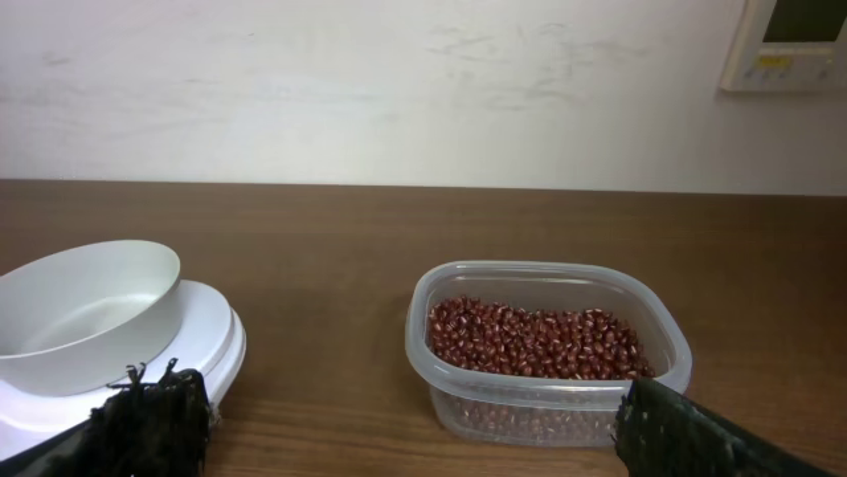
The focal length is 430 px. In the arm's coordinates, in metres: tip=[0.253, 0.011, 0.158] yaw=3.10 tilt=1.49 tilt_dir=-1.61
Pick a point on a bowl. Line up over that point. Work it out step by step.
Bowl: at (89, 317)
Going straight down, the gripper lands: below the image
Gap right in the image ≈ -0.247 m
Gap up in the image ≈ 0.178 m
Image right, in the arm's axes = (cos(yaw), sin(yaw)) = (cos(3.10), sin(3.10)) = (-0.999, 0.042)
Image up, in the arm's axes = (-sin(yaw), cos(yaw)) = (-0.042, -0.999)
Move = gap right * image right + gap up * image up = -0.247 * (-0.999, 0.042) + 0.178 * (-0.042, -0.999) = (0.239, -0.188) m
New position = tip + move = (0.253, 0.011) + (0.239, -0.188) = (0.492, -0.177) m
Length of the move = sqrt(0.239^2 + (-0.188)^2) = 0.304 m
Lined up before the move (within 0.02 m)? 0.304 >= 0.02, so no
